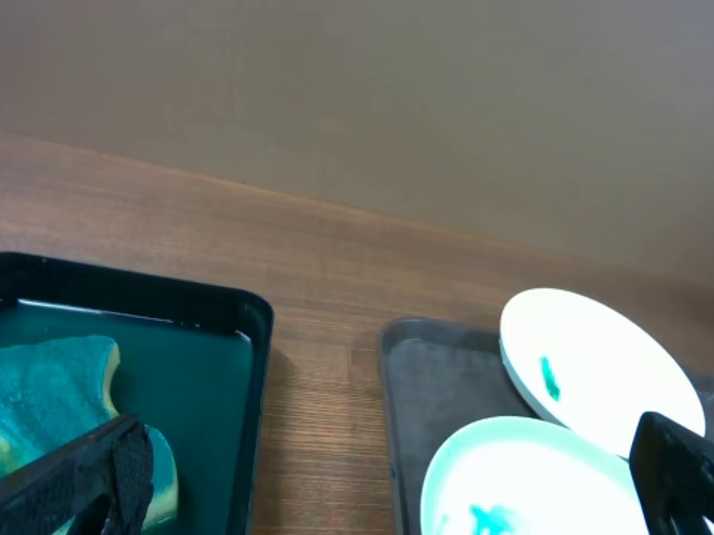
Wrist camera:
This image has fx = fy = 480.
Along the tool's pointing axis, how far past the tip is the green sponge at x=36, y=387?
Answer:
Roughly 11.4 cm
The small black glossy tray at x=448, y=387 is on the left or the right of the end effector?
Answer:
Right
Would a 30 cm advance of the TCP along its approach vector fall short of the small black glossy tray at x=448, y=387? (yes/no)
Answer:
No
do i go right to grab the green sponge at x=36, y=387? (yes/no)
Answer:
No
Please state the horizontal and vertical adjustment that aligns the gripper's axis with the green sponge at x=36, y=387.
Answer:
Left: 17.4 cm, down: 8.3 cm
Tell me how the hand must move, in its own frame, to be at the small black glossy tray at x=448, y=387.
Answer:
Right: 4.4 cm, down: 17.6 cm, forward: 22.7 cm
